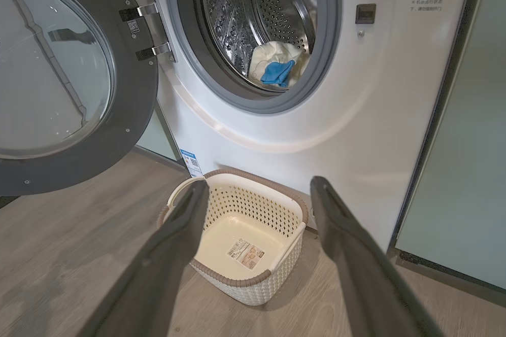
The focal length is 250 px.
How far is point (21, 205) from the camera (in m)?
0.905
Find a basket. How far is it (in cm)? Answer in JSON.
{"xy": [244, 260], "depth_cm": 56.6}
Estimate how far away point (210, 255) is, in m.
0.589
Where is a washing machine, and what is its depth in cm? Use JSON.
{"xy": [66, 45], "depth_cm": 40.1}
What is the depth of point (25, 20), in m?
0.358
